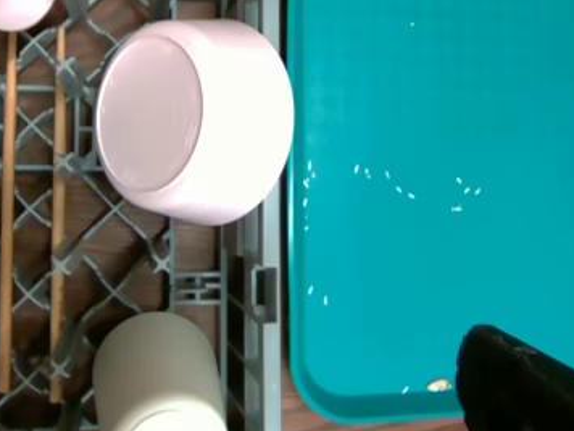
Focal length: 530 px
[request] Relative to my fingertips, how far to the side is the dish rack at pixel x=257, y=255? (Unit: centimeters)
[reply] 2.6 cm right
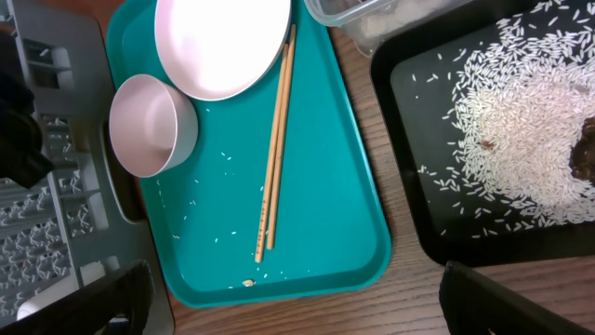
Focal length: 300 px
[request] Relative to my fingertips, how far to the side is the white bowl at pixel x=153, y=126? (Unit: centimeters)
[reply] 18.8 cm left
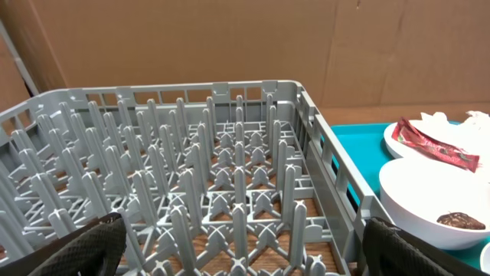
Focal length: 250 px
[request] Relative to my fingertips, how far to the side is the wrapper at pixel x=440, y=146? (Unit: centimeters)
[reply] 32.0 cm right
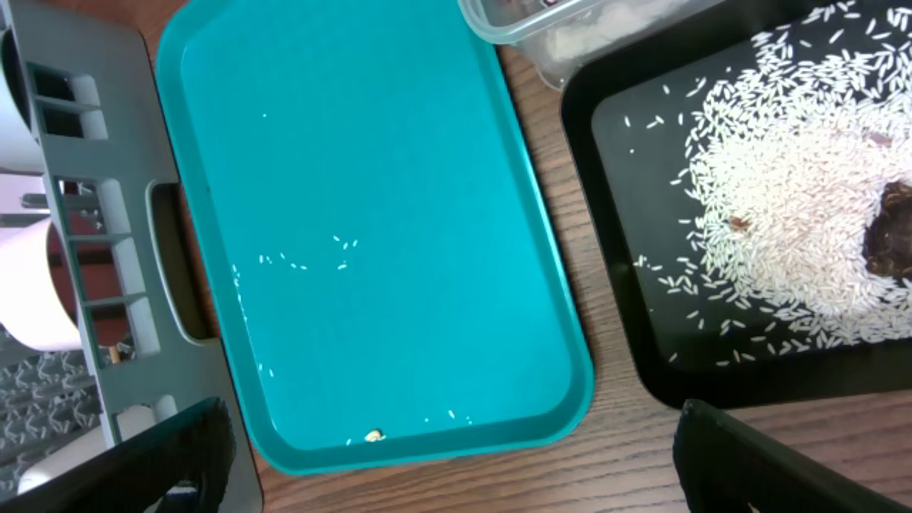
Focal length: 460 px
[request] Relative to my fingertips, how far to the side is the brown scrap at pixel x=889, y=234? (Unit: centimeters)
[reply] 20.9 cm right
